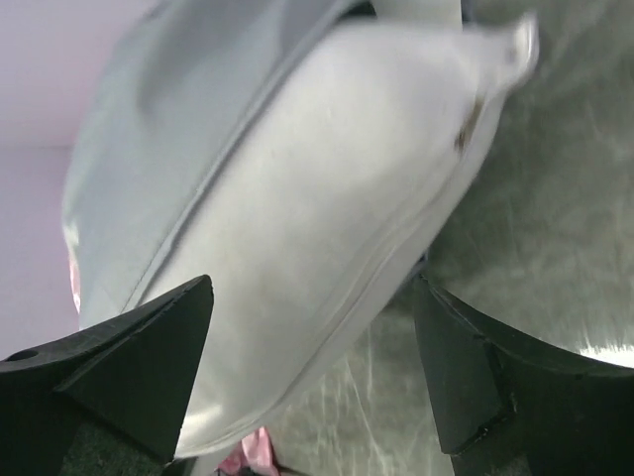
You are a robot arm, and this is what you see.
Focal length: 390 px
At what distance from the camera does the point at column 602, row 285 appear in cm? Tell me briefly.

Around 22.2 cm.

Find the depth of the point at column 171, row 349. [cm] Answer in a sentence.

That's 10.9 cm.

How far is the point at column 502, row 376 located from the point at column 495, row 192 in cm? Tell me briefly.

Straight line: 22.2 cm.

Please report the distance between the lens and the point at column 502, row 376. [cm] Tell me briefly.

Estimated at 7.3 cm.

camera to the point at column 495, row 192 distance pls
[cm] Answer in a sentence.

I'd say 26.9 cm.

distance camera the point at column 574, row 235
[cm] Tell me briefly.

Roughly 23.2 cm from the viewpoint.

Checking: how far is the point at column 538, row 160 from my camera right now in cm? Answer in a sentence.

The camera is 24.5 cm from the point at column 538, row 160.

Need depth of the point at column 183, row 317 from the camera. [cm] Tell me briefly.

11.9 cm or so.

